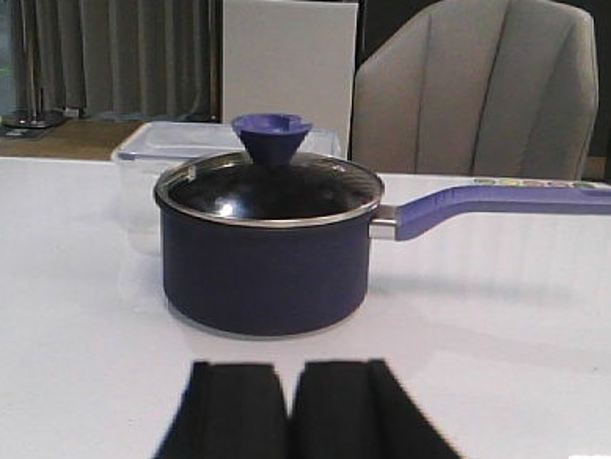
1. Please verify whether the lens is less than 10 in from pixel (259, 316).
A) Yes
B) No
B
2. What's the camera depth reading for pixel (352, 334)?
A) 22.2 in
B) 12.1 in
A
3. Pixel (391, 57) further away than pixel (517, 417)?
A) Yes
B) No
A
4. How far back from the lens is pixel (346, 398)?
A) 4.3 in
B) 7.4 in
A
